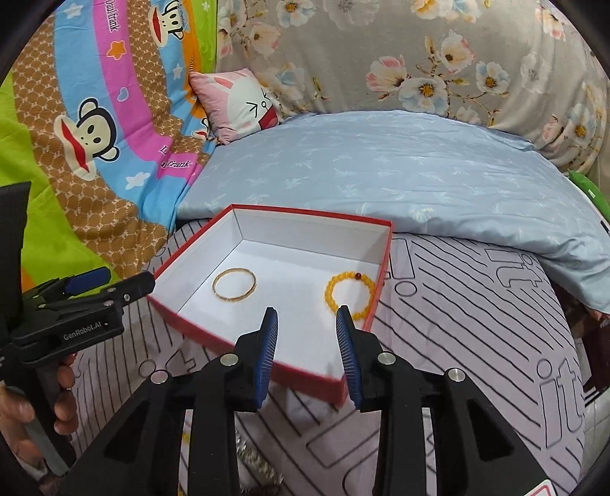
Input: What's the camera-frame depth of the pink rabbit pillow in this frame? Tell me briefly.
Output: Approximately 74.8 centimeters.
